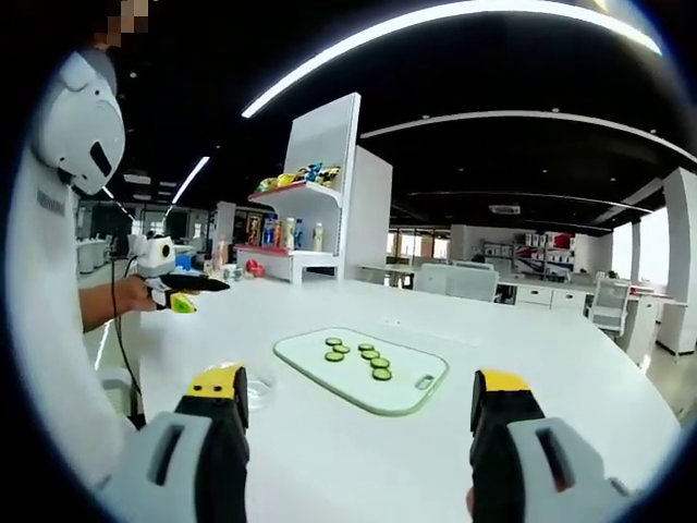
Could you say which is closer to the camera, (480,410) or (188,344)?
(480,410)

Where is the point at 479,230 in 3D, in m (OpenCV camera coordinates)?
(3.011, -0.820, 5.342)

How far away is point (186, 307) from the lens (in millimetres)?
257

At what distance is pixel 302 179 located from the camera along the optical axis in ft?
3.97

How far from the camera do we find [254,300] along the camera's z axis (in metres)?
0.72

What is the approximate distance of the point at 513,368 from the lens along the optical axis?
0.33 meters

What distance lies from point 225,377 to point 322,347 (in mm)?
354

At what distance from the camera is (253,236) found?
149.4 cm

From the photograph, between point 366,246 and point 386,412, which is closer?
point 386,412

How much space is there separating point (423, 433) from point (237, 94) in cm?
351.3

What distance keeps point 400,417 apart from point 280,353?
0.23 meters

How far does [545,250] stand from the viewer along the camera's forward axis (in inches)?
168.16

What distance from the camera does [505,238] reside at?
493.8cm

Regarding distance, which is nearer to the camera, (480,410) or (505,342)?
(480,410)

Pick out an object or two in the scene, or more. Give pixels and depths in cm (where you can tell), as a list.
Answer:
- pale green cutting board (407, 393): 27.6 cm
- clear petri dish (259, 388)

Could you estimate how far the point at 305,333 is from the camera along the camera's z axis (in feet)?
1.56

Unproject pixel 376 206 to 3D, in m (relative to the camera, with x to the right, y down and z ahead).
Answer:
(0.211, -0.871, 3.510)

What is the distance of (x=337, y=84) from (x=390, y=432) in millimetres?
3077
